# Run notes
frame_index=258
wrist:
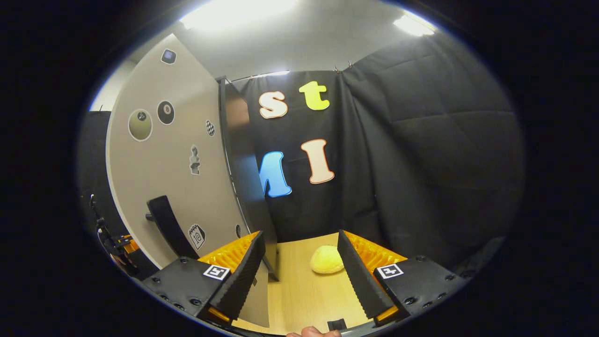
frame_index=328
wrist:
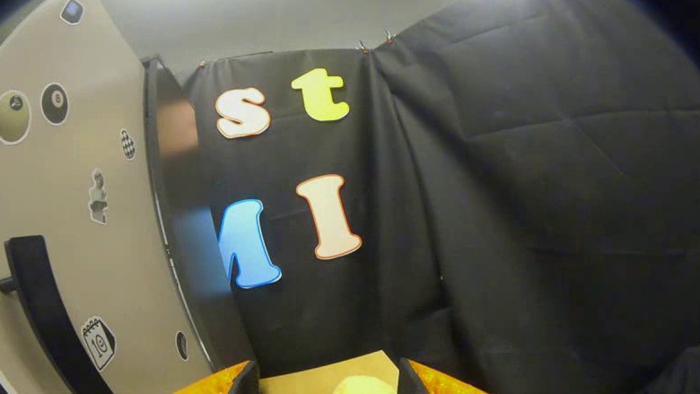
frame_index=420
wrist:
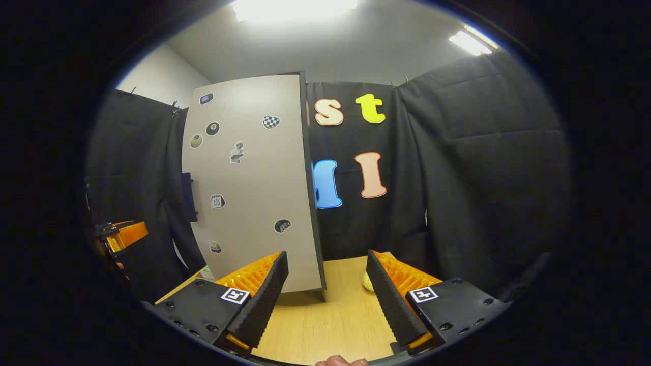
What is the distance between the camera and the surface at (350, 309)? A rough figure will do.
44 centimeters
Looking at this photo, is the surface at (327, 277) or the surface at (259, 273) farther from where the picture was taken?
the surface at (327, 277)
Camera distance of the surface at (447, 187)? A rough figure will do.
69 centimeters
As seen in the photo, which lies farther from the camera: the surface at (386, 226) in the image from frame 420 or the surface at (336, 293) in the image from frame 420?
the surface at (386, 226) in the image from frame 420
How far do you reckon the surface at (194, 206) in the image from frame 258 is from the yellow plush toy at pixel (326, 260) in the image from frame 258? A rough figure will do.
58 centimeters
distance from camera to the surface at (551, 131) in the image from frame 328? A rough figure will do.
62 centimeters
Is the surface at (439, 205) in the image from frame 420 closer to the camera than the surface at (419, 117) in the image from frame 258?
no
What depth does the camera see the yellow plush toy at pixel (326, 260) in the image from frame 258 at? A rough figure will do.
54 centimeters
